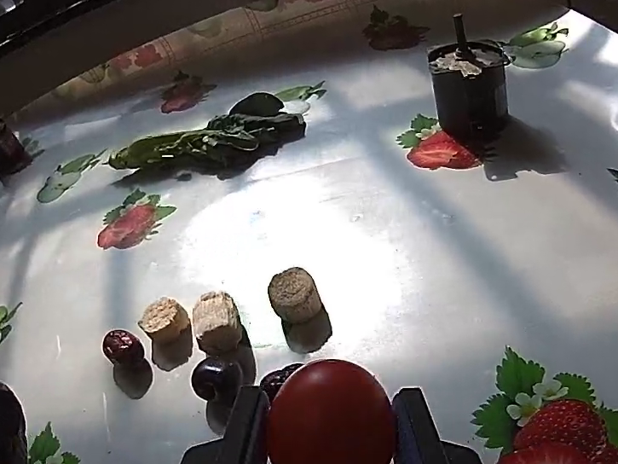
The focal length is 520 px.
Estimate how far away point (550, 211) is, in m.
0.30
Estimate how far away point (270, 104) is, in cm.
47.3
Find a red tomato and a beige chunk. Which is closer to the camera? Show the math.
Red tomato: pixel (330, 424), depth ≈ 10.2 cm
Beige chunk: pixel (291, 293), depth ≈ 28.1 cm
Depths: 10.2 < 28.1
Closer: red tomato
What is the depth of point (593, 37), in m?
0.41
